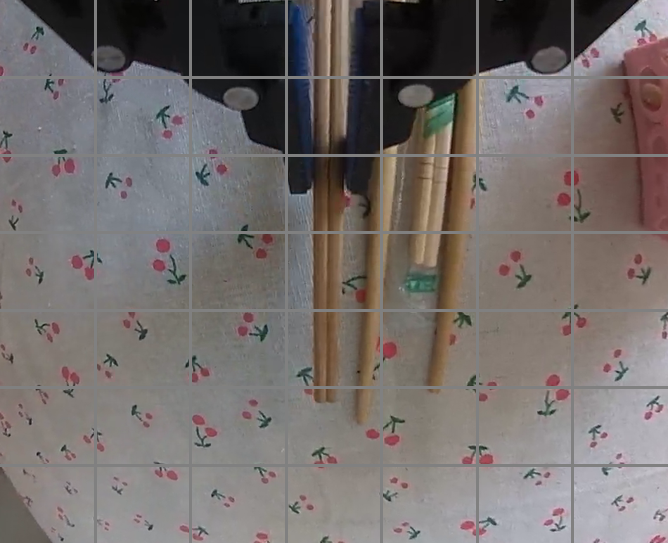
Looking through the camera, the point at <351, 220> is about 145mm away.
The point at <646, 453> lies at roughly 151mm from the camera.
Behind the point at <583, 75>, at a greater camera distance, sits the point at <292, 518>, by 65mm.
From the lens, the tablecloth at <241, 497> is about 186mm away.
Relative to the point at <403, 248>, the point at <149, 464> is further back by 44mm.
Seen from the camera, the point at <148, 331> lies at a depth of 167mm.
